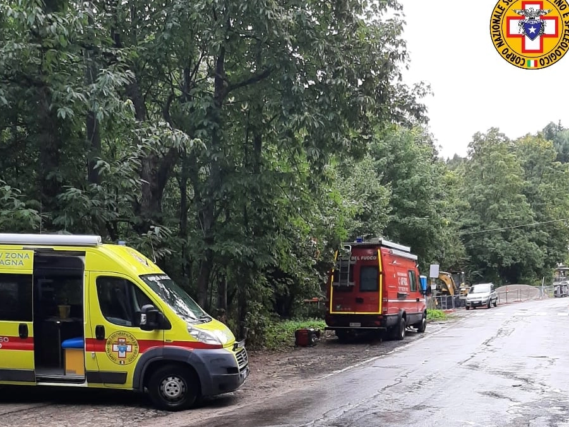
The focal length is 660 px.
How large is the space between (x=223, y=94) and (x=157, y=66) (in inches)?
65.5

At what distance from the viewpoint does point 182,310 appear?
32.4 ft

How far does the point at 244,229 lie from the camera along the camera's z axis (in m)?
15.5

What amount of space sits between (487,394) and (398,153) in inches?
1288

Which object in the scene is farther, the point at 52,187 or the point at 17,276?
the point at 52,187

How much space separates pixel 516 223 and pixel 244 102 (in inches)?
2164

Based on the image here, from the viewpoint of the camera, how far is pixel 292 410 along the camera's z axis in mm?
9076

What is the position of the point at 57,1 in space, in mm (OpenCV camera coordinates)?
(-4008, -3746, 11498)

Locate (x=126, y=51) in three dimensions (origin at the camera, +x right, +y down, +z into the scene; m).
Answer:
(-2.99, -3.07, 12.35)

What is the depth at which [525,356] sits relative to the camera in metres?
15.3

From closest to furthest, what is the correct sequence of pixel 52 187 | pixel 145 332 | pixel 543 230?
pixel 145 332
pixel 52 187
pixel 543 230

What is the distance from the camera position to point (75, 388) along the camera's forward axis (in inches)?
379

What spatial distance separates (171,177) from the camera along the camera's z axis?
642 inches

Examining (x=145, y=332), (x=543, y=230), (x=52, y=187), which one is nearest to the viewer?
(x=145, y=332)

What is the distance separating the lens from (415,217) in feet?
132

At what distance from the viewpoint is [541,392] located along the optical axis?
10.3 meters

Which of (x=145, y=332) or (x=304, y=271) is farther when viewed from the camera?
(x=304, y=271)

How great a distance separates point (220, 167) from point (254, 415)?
700cm

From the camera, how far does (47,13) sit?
37.3 feet

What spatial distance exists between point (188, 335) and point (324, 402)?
225 centimetres

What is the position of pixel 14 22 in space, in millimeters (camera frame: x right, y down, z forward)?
(-4360, -3088, 10497)

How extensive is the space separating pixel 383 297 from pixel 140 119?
871cm

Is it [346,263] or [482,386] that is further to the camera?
[346,263]
